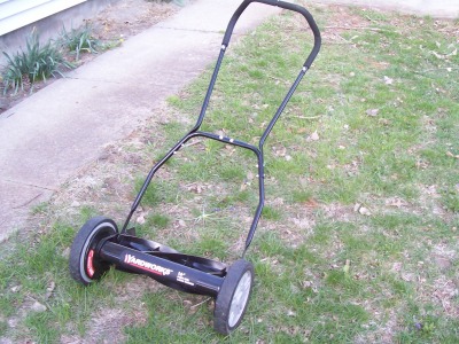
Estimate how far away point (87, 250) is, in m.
1.79
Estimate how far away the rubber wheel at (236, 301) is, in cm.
162.7
